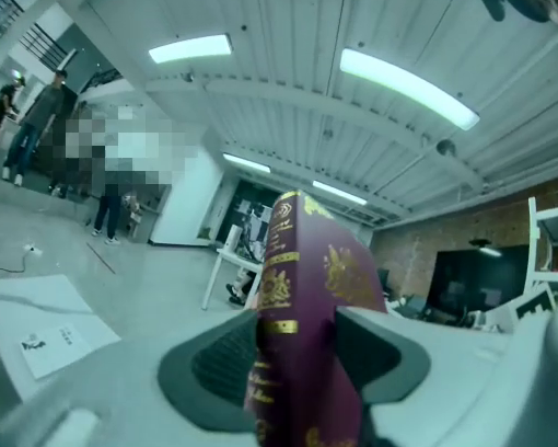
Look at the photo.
- Please determine whether the spot at (318, 100) is closer to the camera than the spot at (259, 145). (Y/N)
= Y
- Let me know the depth of the spot at (423, 122). Use feet. Number only.
= 4.3
- Work out how much farther the spot at (213, 244) lies from the camera than the spot at (282, 126) does. Use feet. Number only.
= 8.8
- How far from the camera would you say the spot at (161, 148) is in feet? Number only.
= 10.9
